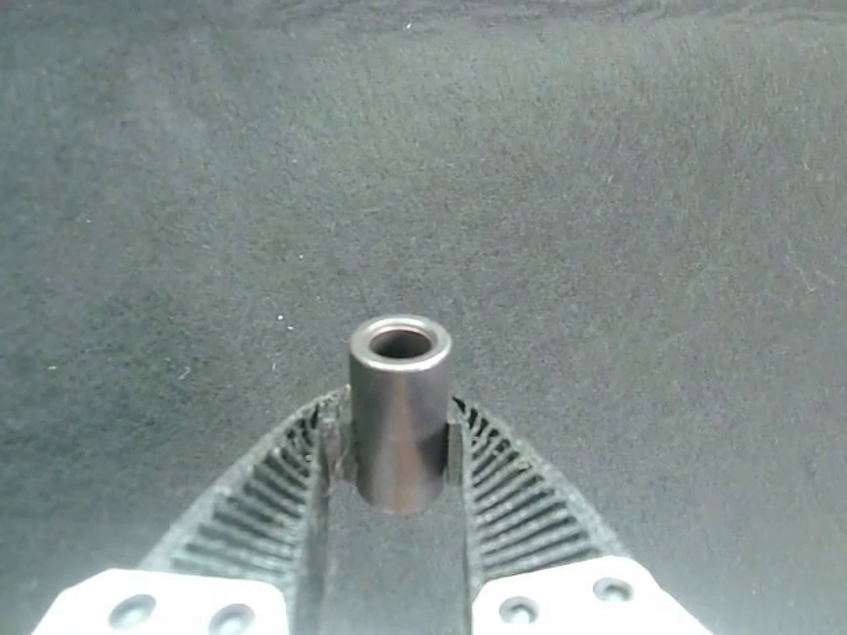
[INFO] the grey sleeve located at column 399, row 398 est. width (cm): 1.8
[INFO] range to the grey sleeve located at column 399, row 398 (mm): 111
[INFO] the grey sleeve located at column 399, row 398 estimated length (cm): 4.0
